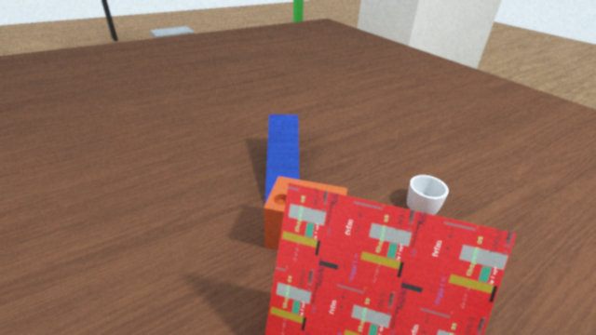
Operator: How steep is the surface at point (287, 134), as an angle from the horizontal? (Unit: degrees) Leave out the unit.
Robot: 21
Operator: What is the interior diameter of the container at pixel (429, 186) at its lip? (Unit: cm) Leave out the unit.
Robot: 4.0
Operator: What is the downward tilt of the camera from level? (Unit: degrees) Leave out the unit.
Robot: 36
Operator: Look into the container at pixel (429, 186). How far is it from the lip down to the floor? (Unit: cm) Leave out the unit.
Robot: 2.6
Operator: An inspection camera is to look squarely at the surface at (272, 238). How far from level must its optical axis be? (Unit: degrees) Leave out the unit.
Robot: 0
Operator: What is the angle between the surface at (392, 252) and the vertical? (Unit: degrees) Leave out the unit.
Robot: 24
